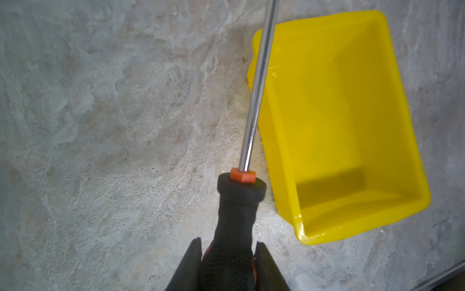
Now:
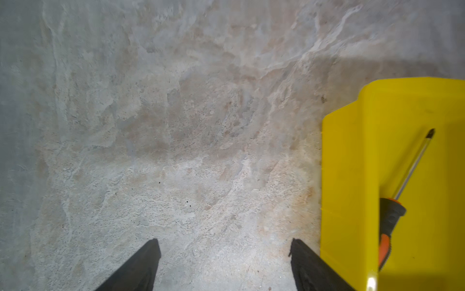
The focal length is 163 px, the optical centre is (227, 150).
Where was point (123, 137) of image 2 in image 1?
[84, 130]
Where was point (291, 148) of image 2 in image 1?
[228, 104]
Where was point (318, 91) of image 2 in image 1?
[239, 54]
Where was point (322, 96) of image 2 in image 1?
[243, 57]
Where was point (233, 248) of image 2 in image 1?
[200, 194]
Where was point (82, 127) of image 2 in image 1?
[44, 131]
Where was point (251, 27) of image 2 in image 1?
[173, 14]
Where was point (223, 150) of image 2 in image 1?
[173, 118]
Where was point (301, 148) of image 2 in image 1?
[236, 101]
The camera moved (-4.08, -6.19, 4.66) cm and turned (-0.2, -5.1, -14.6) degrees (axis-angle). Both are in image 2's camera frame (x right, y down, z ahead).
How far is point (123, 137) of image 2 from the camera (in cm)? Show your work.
Same point in image 1: (84, 130)
Lens distortion: small
Without the rotation = (84, 130) rotated by (0.2, 5.1, 14.6) degrees = (116, 99)
Shift in y = 99 - 137 = -38 px
Pixels from centre = 99 - 150 = -51 px
Depth = (focal length · move down - pixels from centre · move ahead) / shift = (163 · (-6.19) - (-51) · 4.66) / (-38) = (-1008.97 - (-237.66)) / (-38) = -771.31 / (-38) = 20.3 cm
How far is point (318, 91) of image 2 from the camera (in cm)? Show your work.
Same point in image 1: (239, 54)
Lens distortion: small, but non-square pixels can throw off triangulation
Estimated depth ≈ 21.3 cm
